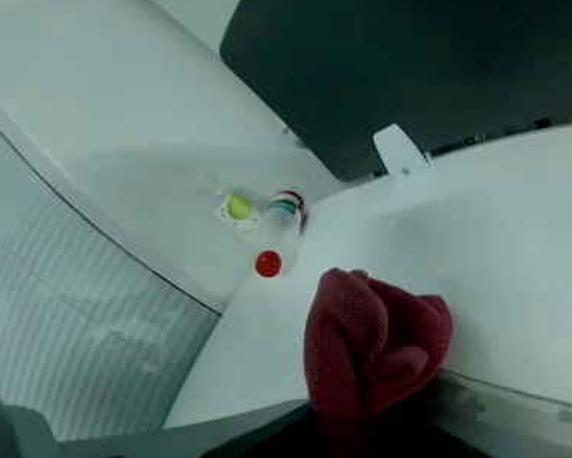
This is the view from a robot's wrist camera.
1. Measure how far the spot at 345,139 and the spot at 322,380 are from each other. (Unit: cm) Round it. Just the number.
25
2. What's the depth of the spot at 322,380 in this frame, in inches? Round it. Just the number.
3
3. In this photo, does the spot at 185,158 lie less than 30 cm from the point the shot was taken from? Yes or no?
no
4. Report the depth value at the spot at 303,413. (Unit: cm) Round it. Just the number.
7
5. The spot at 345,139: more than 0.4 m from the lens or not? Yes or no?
no
